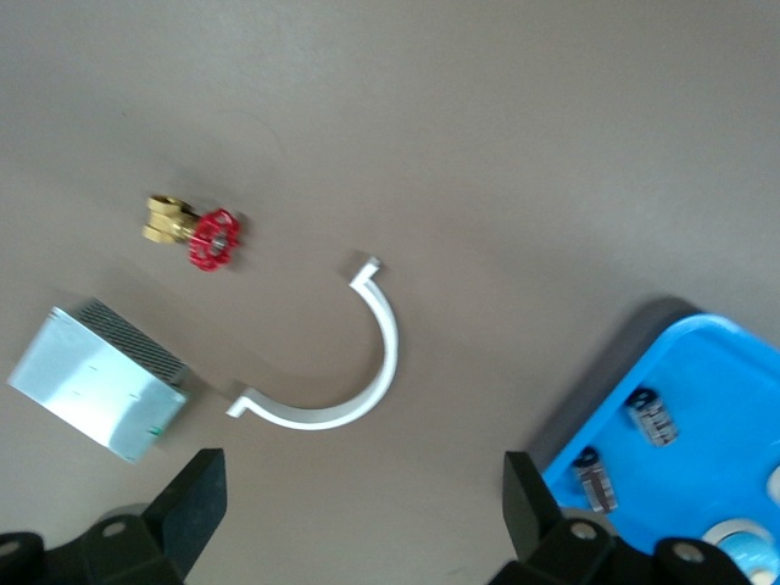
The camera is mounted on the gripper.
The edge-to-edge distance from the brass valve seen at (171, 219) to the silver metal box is 8.9 centimeters.
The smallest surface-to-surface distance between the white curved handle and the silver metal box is 3.6 centimeters.
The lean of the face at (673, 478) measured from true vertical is 88 deg.
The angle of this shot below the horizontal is 72 deg.
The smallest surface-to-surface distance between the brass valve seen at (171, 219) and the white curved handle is 12.4 centimeters.
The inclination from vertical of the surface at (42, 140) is 90 deg.
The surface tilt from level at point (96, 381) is 1 deg.
